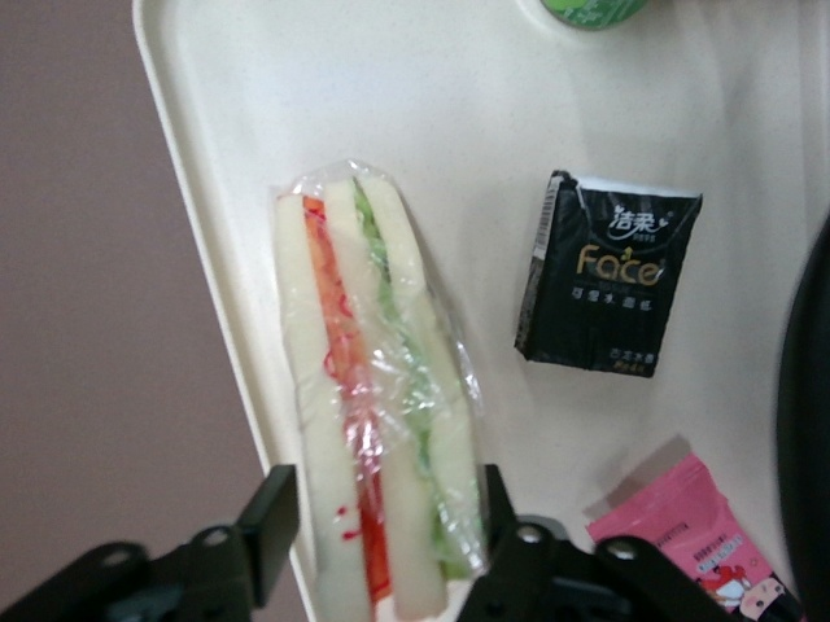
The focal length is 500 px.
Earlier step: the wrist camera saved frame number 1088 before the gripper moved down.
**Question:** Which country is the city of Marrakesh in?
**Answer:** Marrakesh is in Morocco.

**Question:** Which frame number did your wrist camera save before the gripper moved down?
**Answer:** Frame 1088

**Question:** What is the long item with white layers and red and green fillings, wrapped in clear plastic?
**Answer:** A wrapped sandwich

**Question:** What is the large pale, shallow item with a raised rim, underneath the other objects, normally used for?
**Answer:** It is normally used for holding and carrying things, such as food.

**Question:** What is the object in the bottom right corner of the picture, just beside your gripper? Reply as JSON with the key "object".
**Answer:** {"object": "small pink packet"}

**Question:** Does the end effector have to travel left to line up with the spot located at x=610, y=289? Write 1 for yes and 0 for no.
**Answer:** 0

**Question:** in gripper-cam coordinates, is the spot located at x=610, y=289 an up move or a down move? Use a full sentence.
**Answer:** The gripper, to aim squarely at the spot located at x=610, y=289, must move in the image up.

